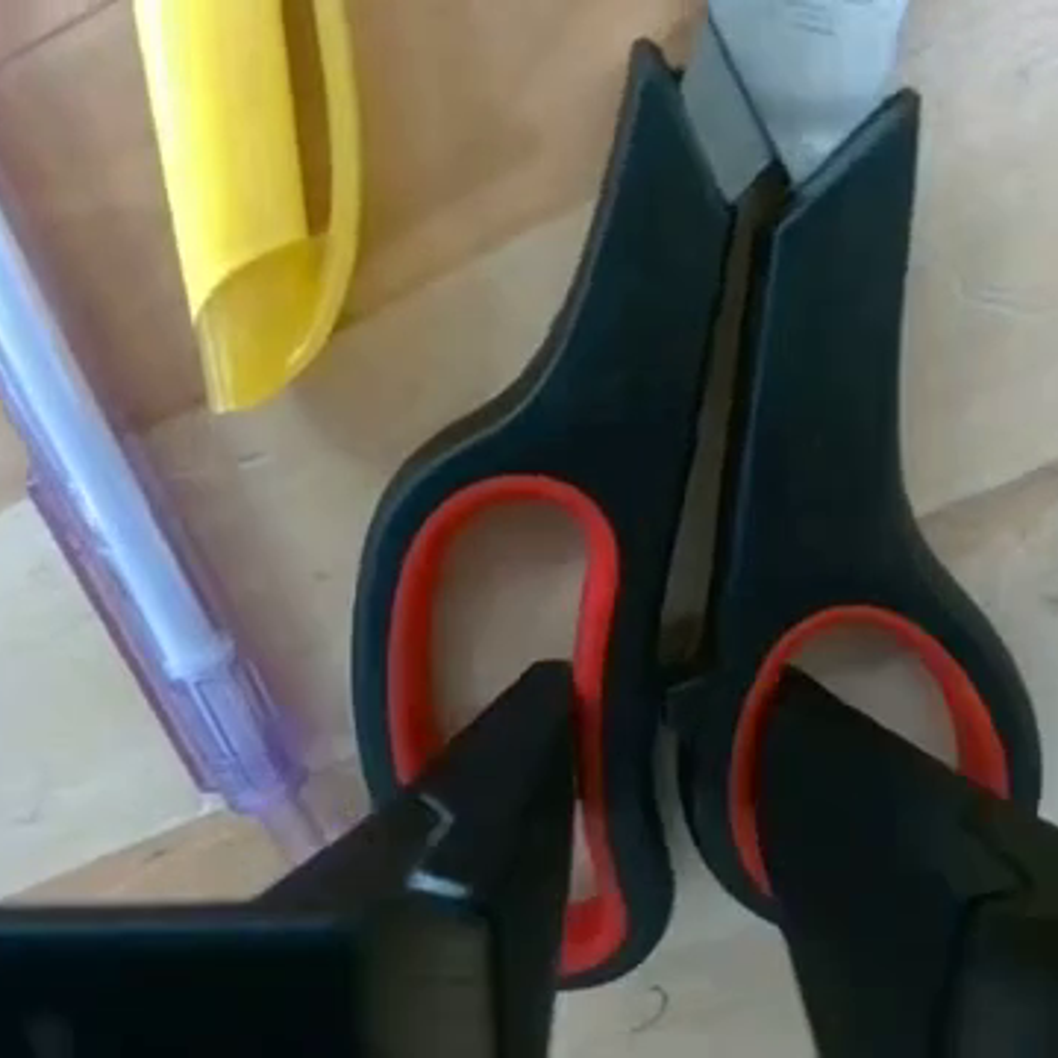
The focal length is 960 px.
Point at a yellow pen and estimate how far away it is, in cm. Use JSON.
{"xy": [263, 177], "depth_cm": 7.0}
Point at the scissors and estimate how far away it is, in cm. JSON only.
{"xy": [759, 383], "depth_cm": 7.7}
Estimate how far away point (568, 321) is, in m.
0.078
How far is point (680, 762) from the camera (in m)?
0.093
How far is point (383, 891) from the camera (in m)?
0.059
